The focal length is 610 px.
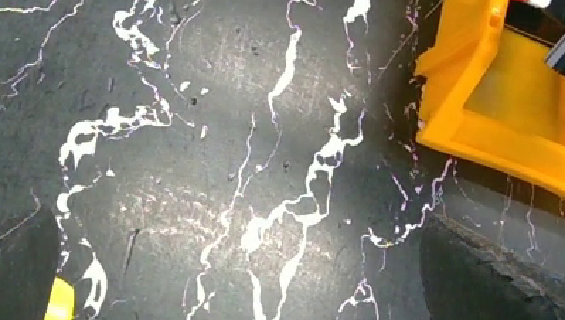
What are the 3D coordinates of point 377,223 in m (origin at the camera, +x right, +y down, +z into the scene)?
(0.055, 0.037, 0.366)

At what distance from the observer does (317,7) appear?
0.383 meters

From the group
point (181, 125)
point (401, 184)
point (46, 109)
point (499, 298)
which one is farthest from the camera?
point (401, 184)

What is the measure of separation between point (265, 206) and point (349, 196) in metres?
0.052

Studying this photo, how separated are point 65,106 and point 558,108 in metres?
0.318

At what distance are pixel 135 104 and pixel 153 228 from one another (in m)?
0.069

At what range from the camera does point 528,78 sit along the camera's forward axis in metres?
0.420

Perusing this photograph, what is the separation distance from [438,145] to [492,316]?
25.6 centimetres

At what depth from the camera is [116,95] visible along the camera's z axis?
0.330 metres

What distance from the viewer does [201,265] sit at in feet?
1.073

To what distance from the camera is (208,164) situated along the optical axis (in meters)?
0.340

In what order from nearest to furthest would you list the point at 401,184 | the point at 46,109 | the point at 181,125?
the point at 46,109 < the point at 181,125 < the point at 401,184

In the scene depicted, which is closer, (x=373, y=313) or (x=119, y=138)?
(x=119, y=138)

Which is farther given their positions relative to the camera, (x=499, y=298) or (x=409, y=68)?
(x=409, y=68)

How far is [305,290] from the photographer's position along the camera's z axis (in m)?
0.343

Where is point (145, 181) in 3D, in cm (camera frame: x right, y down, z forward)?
(-7.4, 1.2, 32.6)

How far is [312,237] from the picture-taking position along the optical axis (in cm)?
35.1

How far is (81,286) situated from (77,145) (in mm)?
74

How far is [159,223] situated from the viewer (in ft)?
1.063

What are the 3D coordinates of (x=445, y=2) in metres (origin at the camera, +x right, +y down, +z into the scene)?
(0.101, -0.098, 0.386)

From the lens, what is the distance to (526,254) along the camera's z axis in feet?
1.298

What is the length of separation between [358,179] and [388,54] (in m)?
0.085

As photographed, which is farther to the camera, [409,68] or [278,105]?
[409,68]
